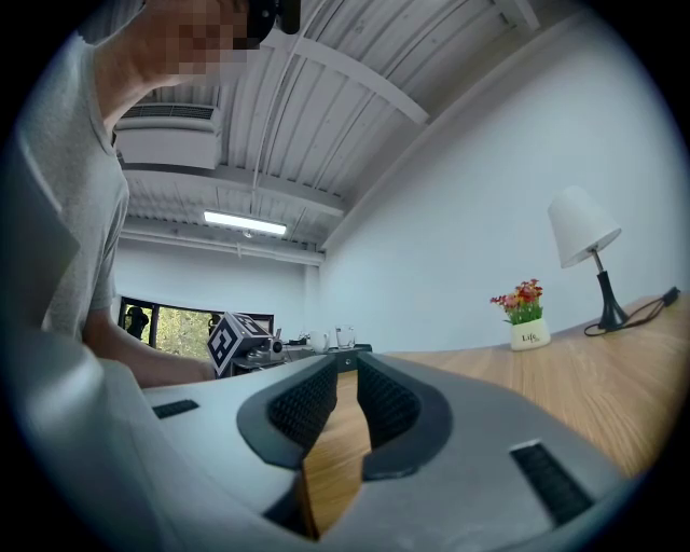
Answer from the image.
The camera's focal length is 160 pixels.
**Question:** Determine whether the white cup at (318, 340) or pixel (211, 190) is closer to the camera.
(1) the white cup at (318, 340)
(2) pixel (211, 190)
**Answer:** 1

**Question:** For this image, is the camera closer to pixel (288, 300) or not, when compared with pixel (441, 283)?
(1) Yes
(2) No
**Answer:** 2

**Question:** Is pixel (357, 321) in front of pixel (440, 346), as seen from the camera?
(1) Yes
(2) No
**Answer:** 2

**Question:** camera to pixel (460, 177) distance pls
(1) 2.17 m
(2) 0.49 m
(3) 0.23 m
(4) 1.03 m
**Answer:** 4

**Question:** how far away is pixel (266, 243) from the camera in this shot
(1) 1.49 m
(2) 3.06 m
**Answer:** 2

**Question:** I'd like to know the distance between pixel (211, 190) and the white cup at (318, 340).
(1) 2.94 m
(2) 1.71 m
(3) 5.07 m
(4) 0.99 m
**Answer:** 1

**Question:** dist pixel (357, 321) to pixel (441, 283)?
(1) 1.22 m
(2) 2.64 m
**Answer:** 1

